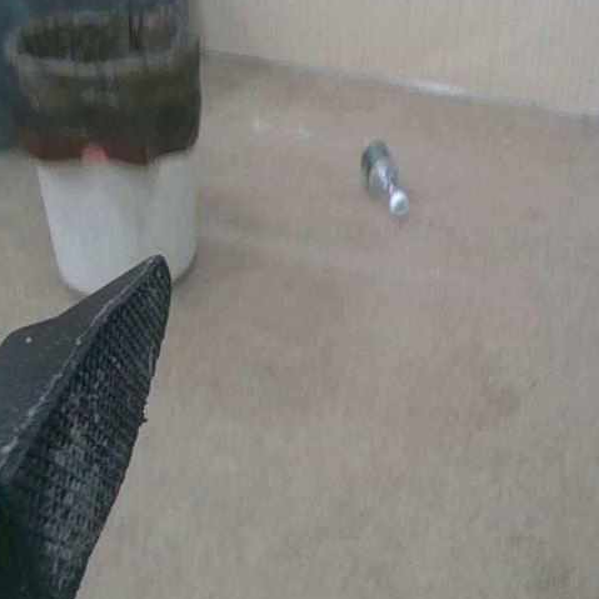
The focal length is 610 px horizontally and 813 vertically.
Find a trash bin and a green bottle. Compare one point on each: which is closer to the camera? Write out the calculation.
Trash bin: pixel (108, 149), depth ≈ 69.9 cm
Green bottle: pixel (385, 179), depth ≈ 104.2 cm
Comparison: 69.9 < 104.2
Answer: trash bin
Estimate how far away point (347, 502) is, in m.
0.56
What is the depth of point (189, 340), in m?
0.73
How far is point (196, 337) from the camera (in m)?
0.74
